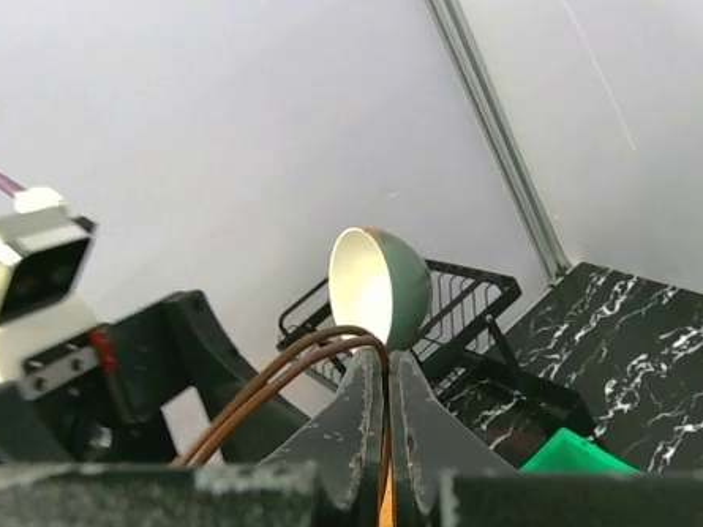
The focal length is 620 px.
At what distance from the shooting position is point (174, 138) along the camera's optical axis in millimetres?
744

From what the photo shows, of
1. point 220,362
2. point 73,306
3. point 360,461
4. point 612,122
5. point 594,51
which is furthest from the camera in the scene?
point 612,122

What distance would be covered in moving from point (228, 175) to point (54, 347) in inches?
20.38

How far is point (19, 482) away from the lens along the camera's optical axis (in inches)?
1.38

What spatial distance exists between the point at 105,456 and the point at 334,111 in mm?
609

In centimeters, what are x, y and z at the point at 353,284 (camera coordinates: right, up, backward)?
(0.3, -2.6, -75.5)

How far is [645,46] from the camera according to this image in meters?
0.64

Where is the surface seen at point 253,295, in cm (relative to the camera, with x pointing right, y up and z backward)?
(-12.8, -4.3, -82.5)

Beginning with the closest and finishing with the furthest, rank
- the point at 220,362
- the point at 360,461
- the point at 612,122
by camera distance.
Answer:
the point at 360,461, the point at 220,362, the point at 612,122

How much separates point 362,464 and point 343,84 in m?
0.78

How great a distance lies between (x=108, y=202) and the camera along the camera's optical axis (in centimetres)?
72.8

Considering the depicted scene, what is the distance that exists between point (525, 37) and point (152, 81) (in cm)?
45.4

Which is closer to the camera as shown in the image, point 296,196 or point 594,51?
point 594,51

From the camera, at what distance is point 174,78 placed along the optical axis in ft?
2.39

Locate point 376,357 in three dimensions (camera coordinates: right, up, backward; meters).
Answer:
(0.006, -0.020, -0.134)

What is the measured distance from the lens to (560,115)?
814 mm

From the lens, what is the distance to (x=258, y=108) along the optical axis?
2.550 ft

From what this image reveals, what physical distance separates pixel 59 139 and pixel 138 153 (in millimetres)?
81

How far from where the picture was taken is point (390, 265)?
2.161ft

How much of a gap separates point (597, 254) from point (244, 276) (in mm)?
545

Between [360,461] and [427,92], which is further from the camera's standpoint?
[427,92]

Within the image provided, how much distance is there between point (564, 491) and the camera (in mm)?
32

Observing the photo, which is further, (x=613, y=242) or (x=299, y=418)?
(x=613, y=242)
